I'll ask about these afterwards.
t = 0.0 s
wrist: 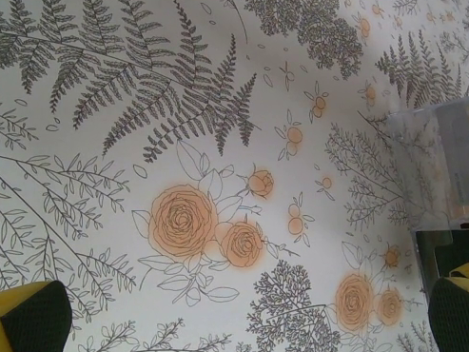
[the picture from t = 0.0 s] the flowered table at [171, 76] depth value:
21 centimeters
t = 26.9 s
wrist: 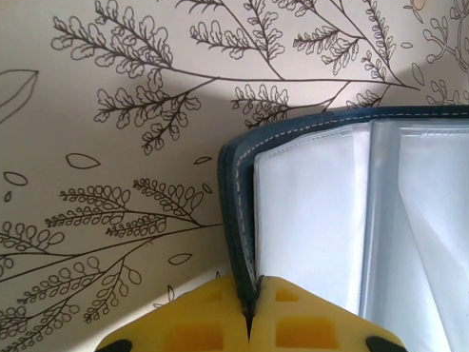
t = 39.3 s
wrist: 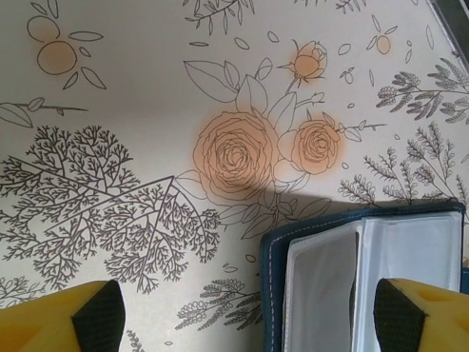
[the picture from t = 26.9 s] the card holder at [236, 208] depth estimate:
8 centimeters
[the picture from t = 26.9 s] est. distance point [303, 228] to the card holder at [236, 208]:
4 centimeters
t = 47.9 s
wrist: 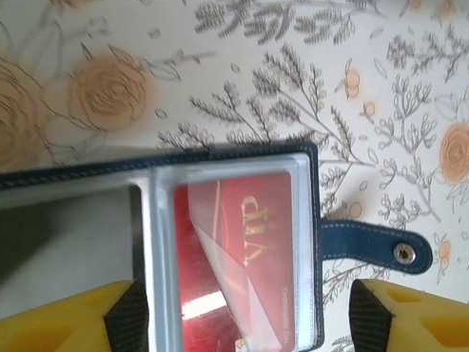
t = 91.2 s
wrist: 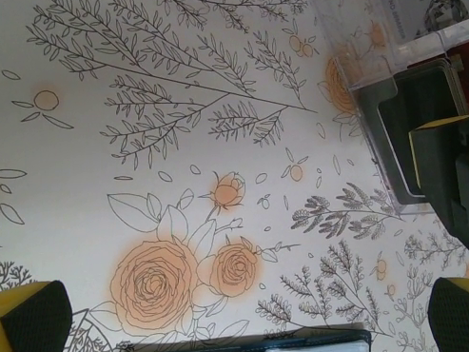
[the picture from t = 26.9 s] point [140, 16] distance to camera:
8 centimeters
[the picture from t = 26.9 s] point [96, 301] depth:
9 centimeters
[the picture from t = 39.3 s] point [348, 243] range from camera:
18 centimeters
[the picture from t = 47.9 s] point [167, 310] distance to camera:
14 centimeters
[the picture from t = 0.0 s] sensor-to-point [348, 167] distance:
28 centimeters
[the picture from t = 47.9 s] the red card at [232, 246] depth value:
15 centimeters
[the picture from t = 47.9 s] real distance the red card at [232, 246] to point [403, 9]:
16 centimeters
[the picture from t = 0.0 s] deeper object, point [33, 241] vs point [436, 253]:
point [436, 253]
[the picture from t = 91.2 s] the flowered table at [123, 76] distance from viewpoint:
16 centimeters
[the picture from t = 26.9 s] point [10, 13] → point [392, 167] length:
12 centimeters
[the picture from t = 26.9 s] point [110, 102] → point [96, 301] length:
5 centimeters
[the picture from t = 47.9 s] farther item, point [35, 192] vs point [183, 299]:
point [183, 299]
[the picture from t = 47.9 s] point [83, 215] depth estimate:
12 centimeters
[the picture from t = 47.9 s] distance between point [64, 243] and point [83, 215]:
1 centimeter
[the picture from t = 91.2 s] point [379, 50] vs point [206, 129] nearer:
point [206, 129]
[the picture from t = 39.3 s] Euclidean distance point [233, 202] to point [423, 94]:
13 centimeters
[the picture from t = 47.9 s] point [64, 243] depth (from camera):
12 centimeters
